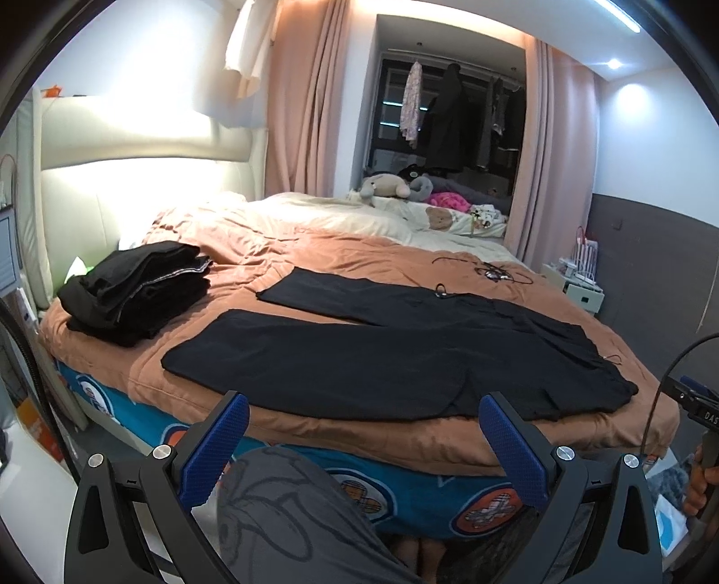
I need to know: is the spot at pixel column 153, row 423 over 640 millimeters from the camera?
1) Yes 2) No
2)
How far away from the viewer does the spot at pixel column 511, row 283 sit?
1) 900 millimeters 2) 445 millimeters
1)
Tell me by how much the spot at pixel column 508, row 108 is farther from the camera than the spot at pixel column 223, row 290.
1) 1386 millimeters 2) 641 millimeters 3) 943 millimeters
3)
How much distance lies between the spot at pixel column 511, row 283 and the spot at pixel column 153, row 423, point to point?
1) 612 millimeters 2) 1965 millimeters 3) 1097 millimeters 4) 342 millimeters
3)
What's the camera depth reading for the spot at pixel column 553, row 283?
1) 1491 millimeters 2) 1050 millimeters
1)
